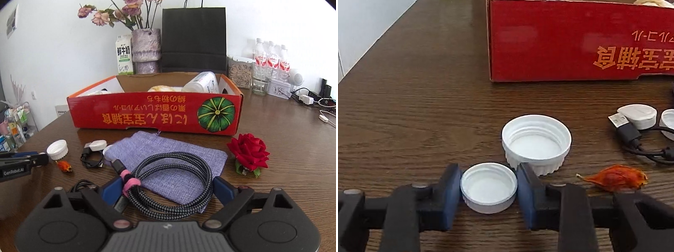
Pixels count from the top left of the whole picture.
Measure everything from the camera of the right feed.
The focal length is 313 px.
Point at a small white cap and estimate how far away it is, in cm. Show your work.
Location: (489, 190)
Edge pixels: (489, 162), (489, 214)
Span in pixels = 214 − 162 = 52 px
Actual span ≈ 2.6 cm
Distance from the camera = focal length × actual span / span in pixels = 313 × 2.6 / 52 = 15.7 cm
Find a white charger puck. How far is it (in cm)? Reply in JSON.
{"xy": [639, 117], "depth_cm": 20.0}
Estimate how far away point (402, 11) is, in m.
0.793
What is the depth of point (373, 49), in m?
0.345
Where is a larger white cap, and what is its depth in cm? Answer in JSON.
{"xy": [537, 144], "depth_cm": 18.1}
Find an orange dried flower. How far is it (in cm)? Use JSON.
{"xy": [613, 177], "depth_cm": 15.9}
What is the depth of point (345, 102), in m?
0.250
